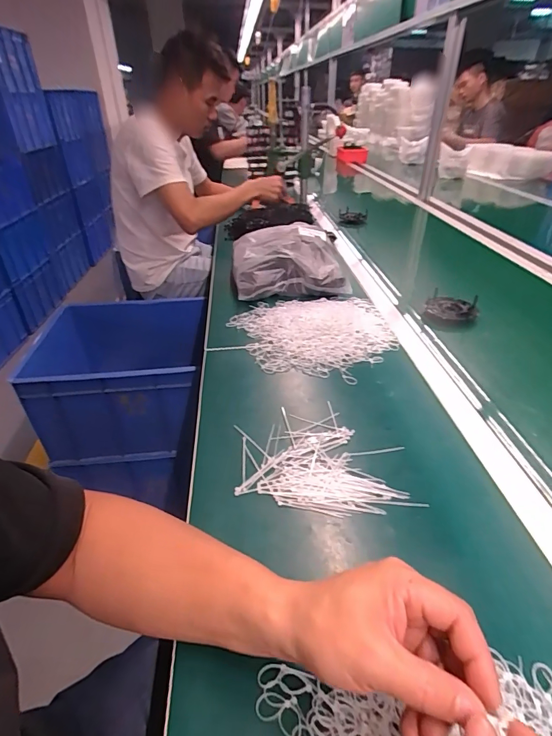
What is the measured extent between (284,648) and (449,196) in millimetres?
2539

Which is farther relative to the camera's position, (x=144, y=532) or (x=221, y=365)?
(x=221, y=365)

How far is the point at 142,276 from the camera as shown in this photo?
4.342 ft

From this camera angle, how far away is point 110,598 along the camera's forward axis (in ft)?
1.048

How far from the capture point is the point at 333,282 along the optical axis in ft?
2.765

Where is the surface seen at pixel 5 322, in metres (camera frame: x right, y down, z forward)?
(-1.290, -0.219, 1.899)

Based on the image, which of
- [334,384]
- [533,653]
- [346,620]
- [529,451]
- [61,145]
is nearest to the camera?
[346,620]

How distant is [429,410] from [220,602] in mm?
393

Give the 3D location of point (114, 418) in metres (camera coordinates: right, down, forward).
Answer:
(-0.409, 0.129, 1.008)

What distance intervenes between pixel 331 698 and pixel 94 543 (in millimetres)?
214

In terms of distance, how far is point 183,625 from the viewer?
0.969 feet

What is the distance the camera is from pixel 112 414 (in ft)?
3.278

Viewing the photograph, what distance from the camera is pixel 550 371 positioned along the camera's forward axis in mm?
628

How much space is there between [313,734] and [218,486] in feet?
0.764

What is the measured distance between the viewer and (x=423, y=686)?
21.7 centimetres

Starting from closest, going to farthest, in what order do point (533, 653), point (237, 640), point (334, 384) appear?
point (237, 640) < point (533, 653) < point (334, 384)

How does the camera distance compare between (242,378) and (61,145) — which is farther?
(61,145)

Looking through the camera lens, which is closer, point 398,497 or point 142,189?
point 398,497

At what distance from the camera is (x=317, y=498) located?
43.5cm

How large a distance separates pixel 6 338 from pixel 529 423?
6.995ft

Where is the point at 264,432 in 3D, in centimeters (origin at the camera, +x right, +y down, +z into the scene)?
(-1.5, 8.5, 52.4)

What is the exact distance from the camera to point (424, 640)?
0.257 m

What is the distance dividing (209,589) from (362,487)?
0.721 ft
